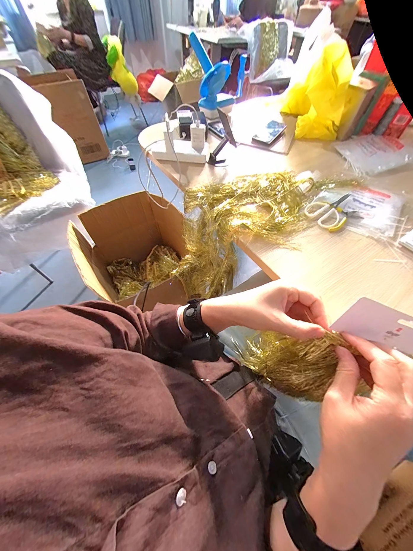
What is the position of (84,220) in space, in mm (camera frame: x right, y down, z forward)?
(-568, -255, 918)

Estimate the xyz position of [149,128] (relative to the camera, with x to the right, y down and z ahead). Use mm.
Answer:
(-224, -572, 770)

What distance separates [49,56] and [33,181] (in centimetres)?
139.3

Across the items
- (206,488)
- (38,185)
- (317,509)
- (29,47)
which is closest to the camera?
(317,509)

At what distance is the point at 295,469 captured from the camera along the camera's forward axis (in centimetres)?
23.8

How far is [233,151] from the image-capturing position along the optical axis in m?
0.672

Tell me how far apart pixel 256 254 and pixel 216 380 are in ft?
0.910

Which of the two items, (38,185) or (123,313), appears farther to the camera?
(38,185)

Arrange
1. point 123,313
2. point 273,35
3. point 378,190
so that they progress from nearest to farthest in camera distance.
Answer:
point 123,313, point 378,190, point 273,35

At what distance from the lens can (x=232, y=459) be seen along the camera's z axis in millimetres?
254

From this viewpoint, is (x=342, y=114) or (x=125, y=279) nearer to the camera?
(x=342, y=114)

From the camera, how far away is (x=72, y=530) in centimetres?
13.1

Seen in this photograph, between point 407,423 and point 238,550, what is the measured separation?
208mm

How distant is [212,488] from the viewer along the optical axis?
230 mm

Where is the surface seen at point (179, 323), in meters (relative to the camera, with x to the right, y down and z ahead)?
(-0.046, 0.081, 0.334)

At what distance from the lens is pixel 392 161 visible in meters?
0.651

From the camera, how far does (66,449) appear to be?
0.157 m

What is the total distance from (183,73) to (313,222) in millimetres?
2534

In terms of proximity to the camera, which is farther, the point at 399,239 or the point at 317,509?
the point at 399,239

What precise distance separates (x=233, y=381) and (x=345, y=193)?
1.924ft

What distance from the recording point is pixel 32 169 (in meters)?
1.030

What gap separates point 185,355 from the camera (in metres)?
0.337

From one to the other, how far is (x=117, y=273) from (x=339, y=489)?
1142 mm
